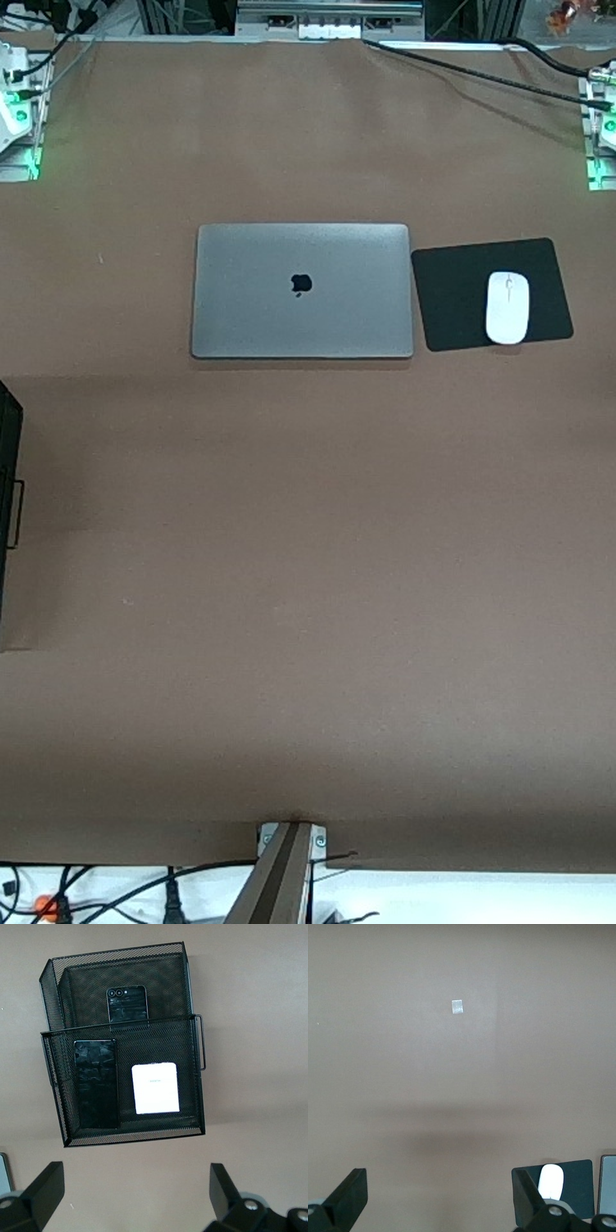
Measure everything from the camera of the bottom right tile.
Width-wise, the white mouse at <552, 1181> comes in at 6cm.
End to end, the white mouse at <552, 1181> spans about 9cm.
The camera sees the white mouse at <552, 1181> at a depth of 62cm.
